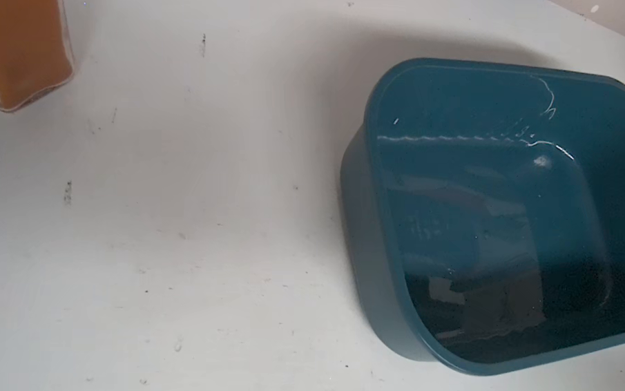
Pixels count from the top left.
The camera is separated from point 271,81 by 31.1 centimetres.
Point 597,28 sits 46.6 centimetres from the camera.
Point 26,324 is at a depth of 21.5 centimetres.
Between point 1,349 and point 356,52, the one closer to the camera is point 1,349.
